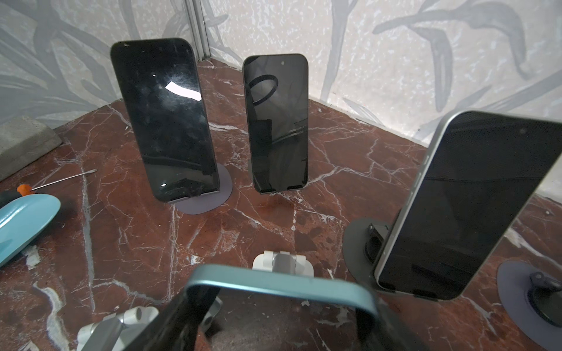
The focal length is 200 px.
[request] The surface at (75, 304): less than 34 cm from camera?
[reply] yep
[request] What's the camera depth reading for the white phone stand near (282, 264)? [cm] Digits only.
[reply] 18.7
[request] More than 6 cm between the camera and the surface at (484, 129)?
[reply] yep
